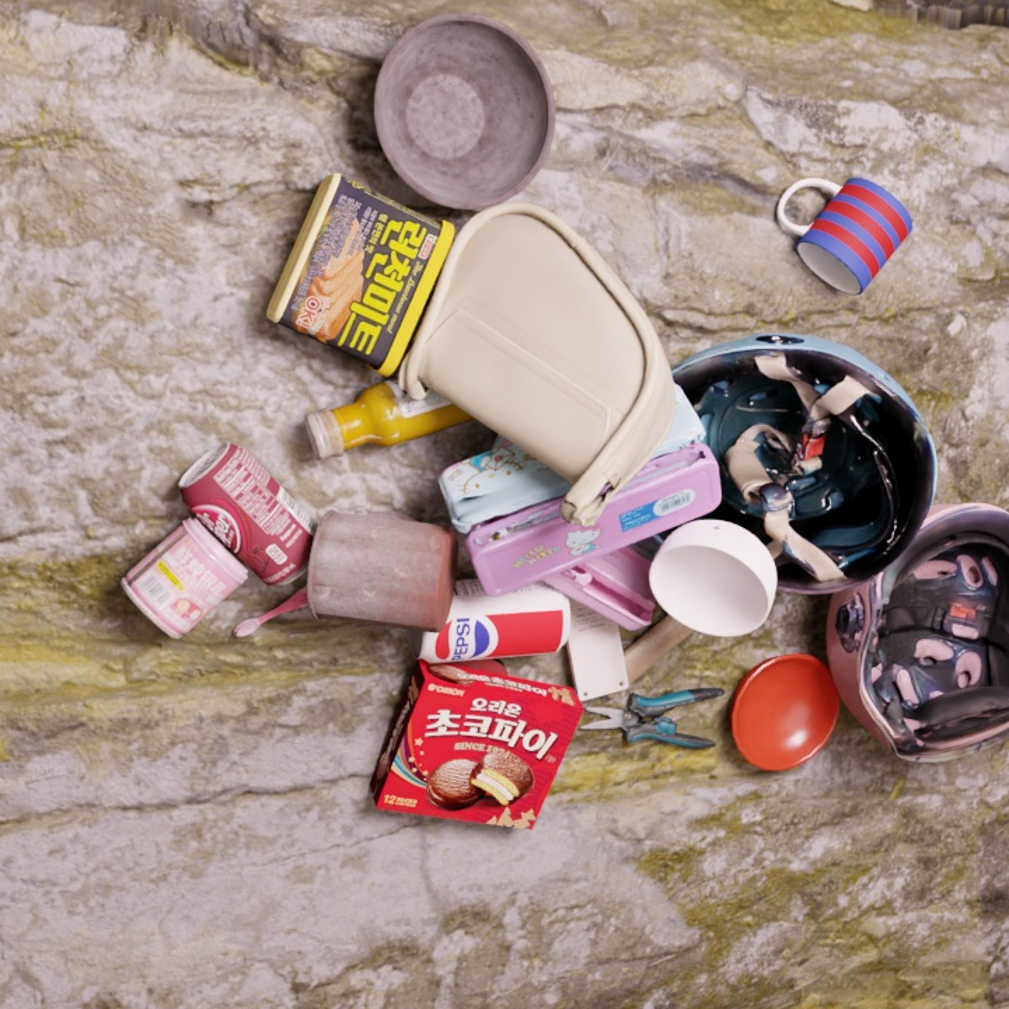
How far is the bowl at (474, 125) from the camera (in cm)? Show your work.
Edges: (463, 14), (463, 209)
True size ≈ 15.5 cm
Size in the image = 209 − 14 = 195 px
Focal length ≈ 1290 px
Distance from the camera = focal length × true size ÷ size in the image = 1290 × 15.5 ÷ 195 = 102.5 cm
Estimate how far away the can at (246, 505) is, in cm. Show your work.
Edges: (198, 459), (303, 569)
True size ≈ 12.2 cm
Size in the image = √((303 − 198)² + (569 − 459)²) = 152 px
Distance from the camera = focal length × true size ÷ size in the image = 1290 × 12.2 ÷ 152 = 103.5 cm
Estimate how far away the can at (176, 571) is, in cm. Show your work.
Edges: (144, 615), (221, 543)
True size ≈ 8.3 cm
Size in the image = √((221 − 144)² + (615 − 543)²) = 105 px
Distance from the camera = focal length × true size ÷ size in the image = 1290 × 8.3 ÷ 105 = 102.0 cm
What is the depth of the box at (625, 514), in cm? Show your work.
Edges: (454, 527), (704, 429)
True size ≈ 21.8 cm
Size in the image = √((704 − 454)² + (527 − 429)²) = 269 px
Distance from the camera = focal length × true size ÷ size in the image = 1290 × 21.8 ÷ 269 = 104.5 cm
